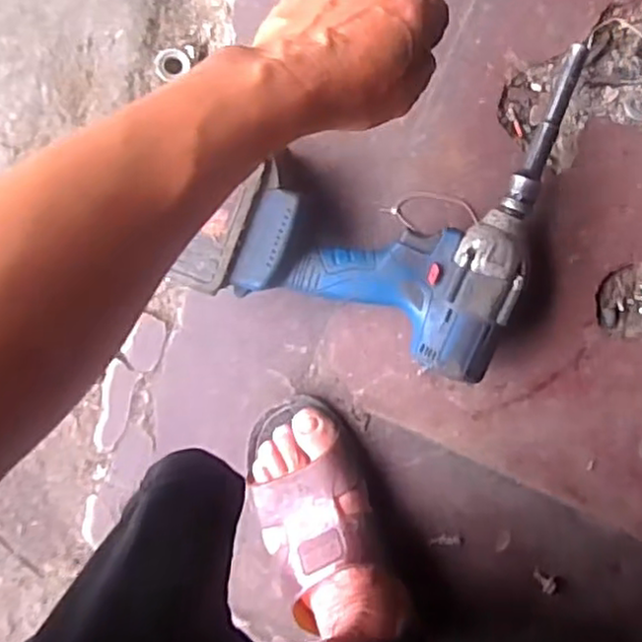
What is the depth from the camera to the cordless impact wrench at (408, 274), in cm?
48.0
